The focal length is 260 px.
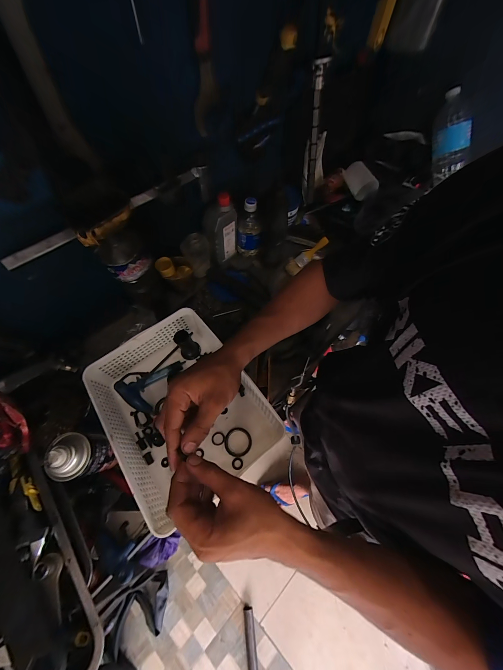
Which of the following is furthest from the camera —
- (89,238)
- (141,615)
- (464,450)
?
(141,615)

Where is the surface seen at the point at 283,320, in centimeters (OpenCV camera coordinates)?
(4.7, -2.2, 38.1)

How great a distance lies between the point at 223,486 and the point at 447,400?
8.63 inches

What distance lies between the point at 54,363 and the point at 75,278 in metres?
0.189

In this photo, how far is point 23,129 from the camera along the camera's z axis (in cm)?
32.1

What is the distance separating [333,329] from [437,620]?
46.5cm

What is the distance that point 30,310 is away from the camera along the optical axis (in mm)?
497

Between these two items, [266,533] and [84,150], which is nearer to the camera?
[266,533]

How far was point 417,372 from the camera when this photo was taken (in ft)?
0.748

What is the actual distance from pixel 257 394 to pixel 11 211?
1.468ft

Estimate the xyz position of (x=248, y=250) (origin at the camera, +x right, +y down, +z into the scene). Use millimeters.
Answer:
(-10, -241, 725)

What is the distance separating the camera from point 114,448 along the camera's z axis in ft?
1.376

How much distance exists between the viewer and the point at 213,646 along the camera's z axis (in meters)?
0.981

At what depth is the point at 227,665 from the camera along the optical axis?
0.955m

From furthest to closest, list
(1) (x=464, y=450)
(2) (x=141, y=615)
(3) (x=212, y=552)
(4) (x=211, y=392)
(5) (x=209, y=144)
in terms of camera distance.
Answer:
(2) (x=141, y=615) > (5) (x=209, y=144) > (4) (x=211, y=392) > (3) (x=212, y=552) > (1) (x=464, y=450)

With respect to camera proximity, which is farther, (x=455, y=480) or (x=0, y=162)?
(x=0, y=162)

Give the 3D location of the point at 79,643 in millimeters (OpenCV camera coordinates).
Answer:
(-223, 399, 330)

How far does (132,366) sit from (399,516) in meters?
0.521

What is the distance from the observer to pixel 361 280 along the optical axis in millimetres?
353

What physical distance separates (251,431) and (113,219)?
16.71 inches

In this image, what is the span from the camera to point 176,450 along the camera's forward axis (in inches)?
11.28

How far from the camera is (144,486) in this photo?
0.417 m

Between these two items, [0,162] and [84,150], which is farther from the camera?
[84,150]
